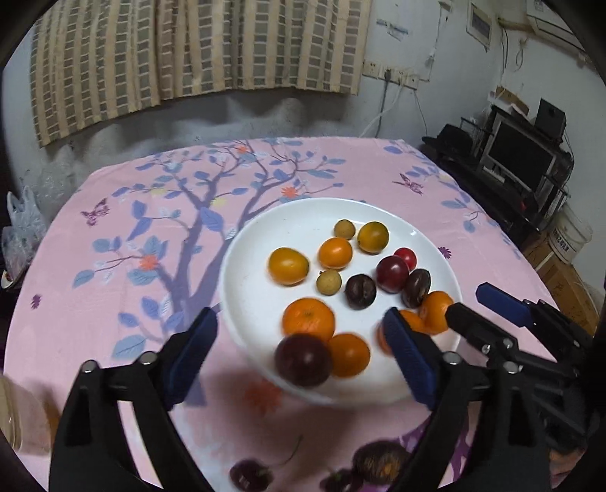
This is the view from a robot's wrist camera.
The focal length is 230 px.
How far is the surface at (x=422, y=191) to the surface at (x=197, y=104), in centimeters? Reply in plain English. Taking depth into account, the surface at (x=422, y=191) and the surface at (x=197, y=104) are 83.6 cm apart.
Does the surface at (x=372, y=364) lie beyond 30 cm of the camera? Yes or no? no
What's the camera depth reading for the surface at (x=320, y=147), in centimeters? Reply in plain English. The surface at (x=320, y=147) lies at roughly 49.1 cm from the camera.
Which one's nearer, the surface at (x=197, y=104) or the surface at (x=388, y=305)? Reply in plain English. Of the surface at (x=197, y=104) and the surface at (x=388, y=305), the one in front from the camera's view is the surface at (x=388, y=305).
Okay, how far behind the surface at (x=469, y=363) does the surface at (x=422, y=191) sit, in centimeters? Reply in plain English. Along the optical axis, the surface at (x=422, y=191) lies beyond the surface at (x=469, y=363) by 23.5 cm.
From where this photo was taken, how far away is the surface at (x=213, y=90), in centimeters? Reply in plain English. The depth at the surface at (x=213, y=90) is 61.3 cm.
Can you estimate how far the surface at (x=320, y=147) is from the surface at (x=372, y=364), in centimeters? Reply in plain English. Measured in 3D, the distance from the surface at (x=372, y=364) to the surface at (x=320, y=147) is 45.4 cm.
